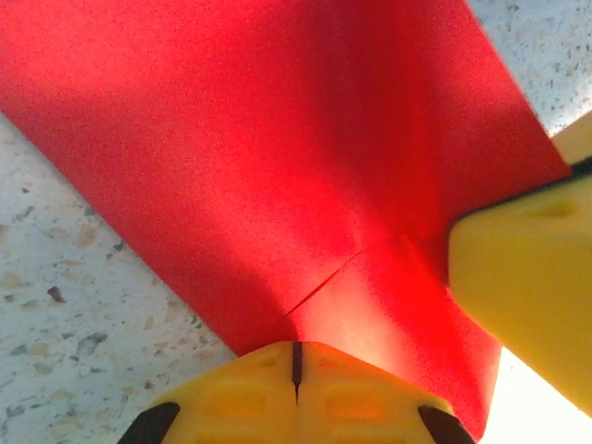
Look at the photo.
### I want to know how far the point at (136, 259) is from the camera. I need it in meters. Number only.
0.074

### How far is the point at (346, 145) from me, looking through this camera? I need it in meters. Number only.
0.086

### If I drew a straight line from the point at (136, 259) to the point at (365, 26), how long would it be? I need it in meters. Number only.
0.067

### distance camera the point at (297, 103)
I need it in meters. Number only.
0.080

### Find the distance between the point at (181, 316) and the camera. I need it in meters. Number only.
0.080

### The point at (39, 92) — depth? I need it in meters. Number only.
0.062

### How far away does the point at (365, 26) sit from the point where this was shot? I need it in meters. Number only.
0.079

